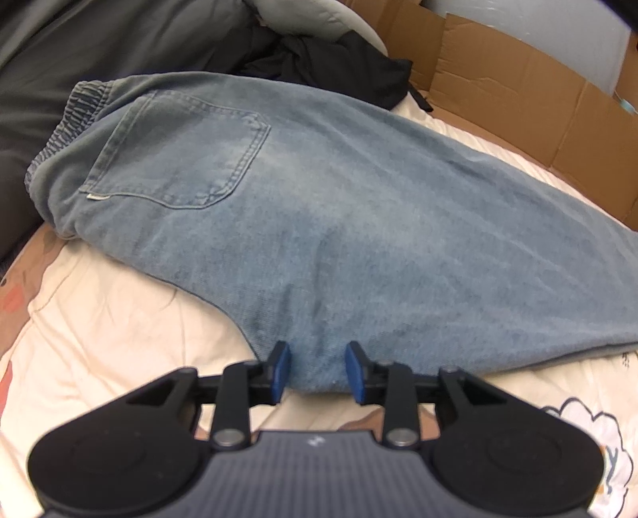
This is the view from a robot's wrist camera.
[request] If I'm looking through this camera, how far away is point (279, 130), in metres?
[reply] 0.266
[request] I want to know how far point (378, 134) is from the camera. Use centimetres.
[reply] 27.6
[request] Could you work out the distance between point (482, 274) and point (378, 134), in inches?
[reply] 6.9
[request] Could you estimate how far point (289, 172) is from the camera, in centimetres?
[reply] 24.2
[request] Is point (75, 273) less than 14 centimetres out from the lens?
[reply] No.
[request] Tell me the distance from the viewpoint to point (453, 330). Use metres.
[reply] 0.176
